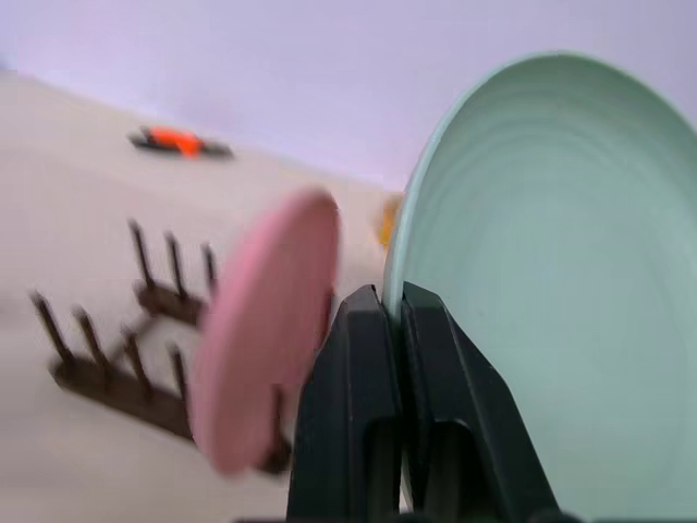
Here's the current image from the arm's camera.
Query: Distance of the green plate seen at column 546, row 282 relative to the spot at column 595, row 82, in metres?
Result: Roughly 0.071 m in a straight line.
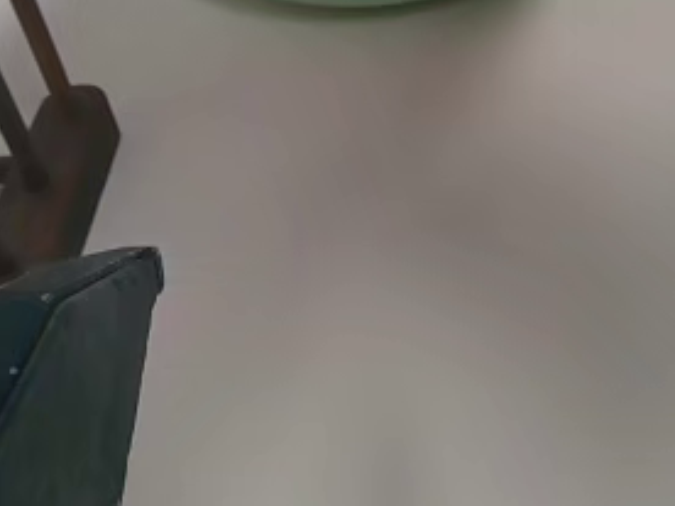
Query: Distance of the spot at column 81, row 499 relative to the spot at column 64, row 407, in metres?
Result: Roughly 0.008 m in a straight line.
